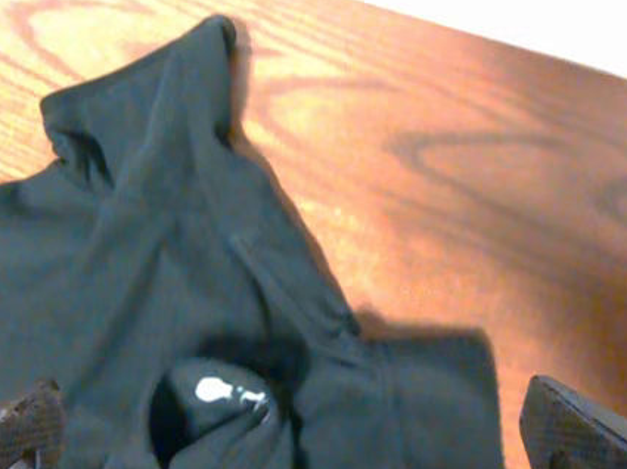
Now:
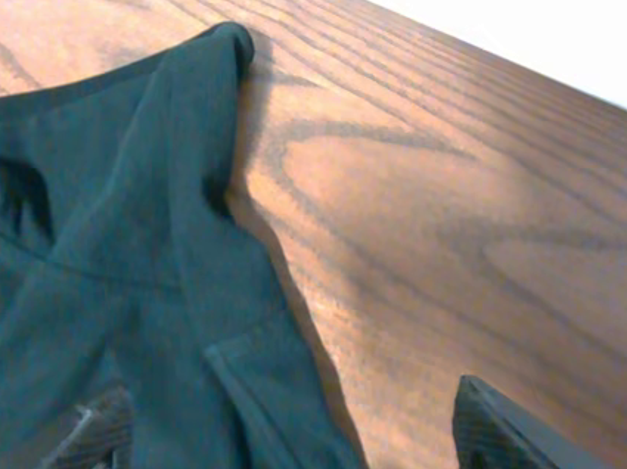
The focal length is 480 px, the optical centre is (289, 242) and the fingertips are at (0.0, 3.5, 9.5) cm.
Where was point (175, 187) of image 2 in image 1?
[194, 137]
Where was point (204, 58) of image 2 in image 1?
[201, 43]
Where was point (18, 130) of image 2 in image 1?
[76, 111]
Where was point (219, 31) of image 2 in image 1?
[209, 23]
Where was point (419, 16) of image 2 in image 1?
out of view
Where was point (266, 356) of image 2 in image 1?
[270, 240]
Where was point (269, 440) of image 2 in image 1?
[278, 292]
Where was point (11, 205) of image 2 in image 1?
[82, 162]
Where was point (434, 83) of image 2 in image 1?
[369, 41]
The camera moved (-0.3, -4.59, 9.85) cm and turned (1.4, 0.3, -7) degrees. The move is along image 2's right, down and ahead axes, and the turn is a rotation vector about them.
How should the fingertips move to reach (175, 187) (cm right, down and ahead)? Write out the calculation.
Match in image 1: (194, 137)
Lens distortion: small
With the camera's turn undone = (194, 137) rotated by (-1.4, -0.3, 7) degrees = (205, 138)
Parallax in y = 138 - 187 = -49 px
Pixels from centre = 138 - 242 = -104 px
Depth = (focal length · move down - pixels from centre · move ahead) / parallax = (480 · (-4.59) - (-104) · 9.85) / (-49) = (-2203.2 - (-1024.4)) / (-49) = -1178.8 / (-49) = 24.1 cm
Right of the camera = (x - centre x) · depth / focal length = (175 - 289) · 24.1 / 480 = -5.7 cm
Down from the camera = (y - centre y) · depth / focal length = (187 - 242) · 24.1 / 480 = -2.8 cm
From the fingertips = (right, down, depth) - fingertips = (-5.7, -2.8, 24.1) - (0.0, 3.5, 9.5) = (-5.7, -6.3, 14.6) cm
Between the fingers? no
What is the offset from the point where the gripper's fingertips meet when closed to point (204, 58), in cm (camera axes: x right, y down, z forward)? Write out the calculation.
Match in image 1: (201, 43)
Lens distortion: small, but the point shifts too little to triangulate reliably
Depth by eye ≈ 24.4 cm
Right of the camera = (x - centre x) · depth / focal length = (204 - 289) · 24.4 / 480 = -4.3 cm
Down from the camera = (y - centre y) · depth / focal length = (58 - 242) · 24.4 / 480 = -9.4 cm
From the fingertips = (right, down, depth) - fingertips = (-4.3, -9.4, 24.4) - (0.0, 3.5, 9.5) = (-4.3, -12.9, 14.9) cm
Between the fingers? no
